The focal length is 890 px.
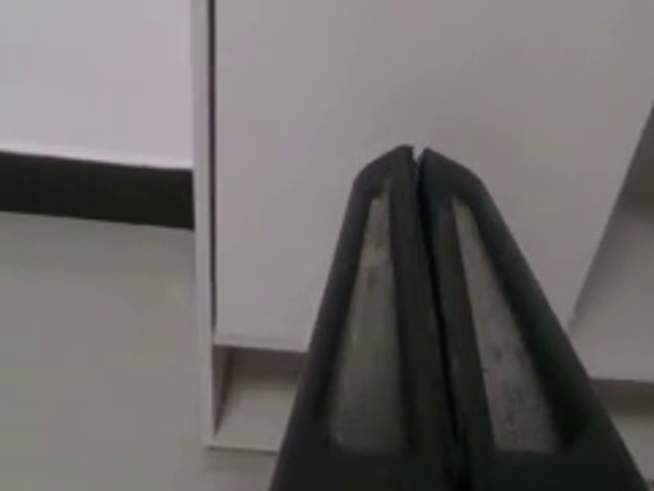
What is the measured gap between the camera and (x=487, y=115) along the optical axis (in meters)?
0.402

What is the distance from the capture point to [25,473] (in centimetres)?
57.9

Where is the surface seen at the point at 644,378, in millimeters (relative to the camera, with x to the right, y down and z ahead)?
(191, 80, 536)

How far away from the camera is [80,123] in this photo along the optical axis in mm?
683

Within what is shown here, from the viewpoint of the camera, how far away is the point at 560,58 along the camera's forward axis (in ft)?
1.251

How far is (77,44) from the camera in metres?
0.638

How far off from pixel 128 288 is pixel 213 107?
317 mm

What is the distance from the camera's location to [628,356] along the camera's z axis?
1.788 ft

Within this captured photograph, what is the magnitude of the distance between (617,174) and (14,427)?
1.381 feet

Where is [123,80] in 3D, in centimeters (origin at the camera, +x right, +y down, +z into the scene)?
(-15.1, -12.3, 65.6)

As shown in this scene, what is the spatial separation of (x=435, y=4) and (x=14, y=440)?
412 mm

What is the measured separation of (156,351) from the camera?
652 mm

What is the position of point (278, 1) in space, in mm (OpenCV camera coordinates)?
(-20, -100, 361)

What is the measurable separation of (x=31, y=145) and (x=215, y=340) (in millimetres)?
286

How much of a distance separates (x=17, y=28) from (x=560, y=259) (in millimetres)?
414

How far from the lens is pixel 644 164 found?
667 millimetres

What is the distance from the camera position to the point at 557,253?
18.19 inches

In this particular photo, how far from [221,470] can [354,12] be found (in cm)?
34.4
